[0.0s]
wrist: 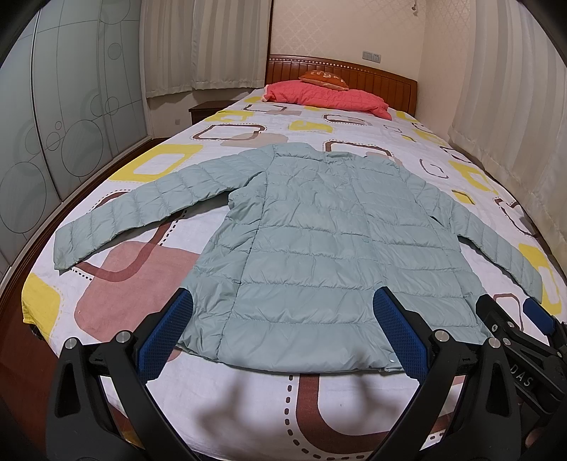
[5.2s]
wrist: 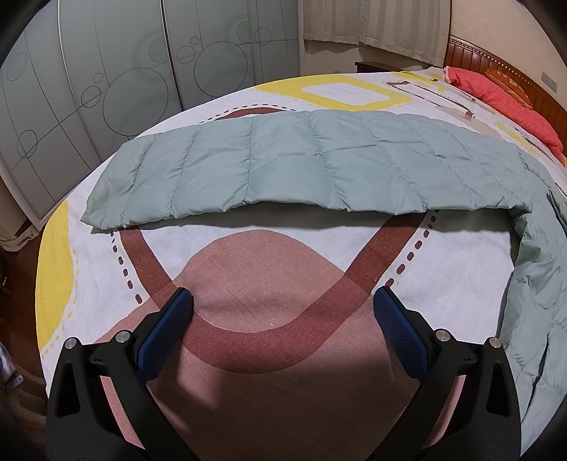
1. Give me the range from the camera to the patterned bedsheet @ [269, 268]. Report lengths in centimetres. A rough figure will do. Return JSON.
{"answer_cm": 11}
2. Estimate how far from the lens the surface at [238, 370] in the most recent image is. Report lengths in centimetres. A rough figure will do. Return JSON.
{"answer_cm": 8}
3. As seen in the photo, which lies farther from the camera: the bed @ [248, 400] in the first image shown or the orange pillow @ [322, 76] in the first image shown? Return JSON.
{"answer": "orange pillow"}
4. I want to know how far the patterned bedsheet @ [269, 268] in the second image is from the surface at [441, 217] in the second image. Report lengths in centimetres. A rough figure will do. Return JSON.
{"answer_cm": 13}
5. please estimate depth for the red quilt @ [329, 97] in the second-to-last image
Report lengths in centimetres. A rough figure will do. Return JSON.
{"answer_cm": 123}
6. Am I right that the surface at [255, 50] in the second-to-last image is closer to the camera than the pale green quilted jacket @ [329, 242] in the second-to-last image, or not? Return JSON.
{"answer": false}
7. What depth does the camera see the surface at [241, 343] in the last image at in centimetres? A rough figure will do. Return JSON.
{"answer_cm": 9}
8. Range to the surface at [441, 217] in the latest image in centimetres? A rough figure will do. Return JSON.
{"answer_cm": 13}
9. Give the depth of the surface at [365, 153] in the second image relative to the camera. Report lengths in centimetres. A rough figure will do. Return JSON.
{"answer_cm": 15}
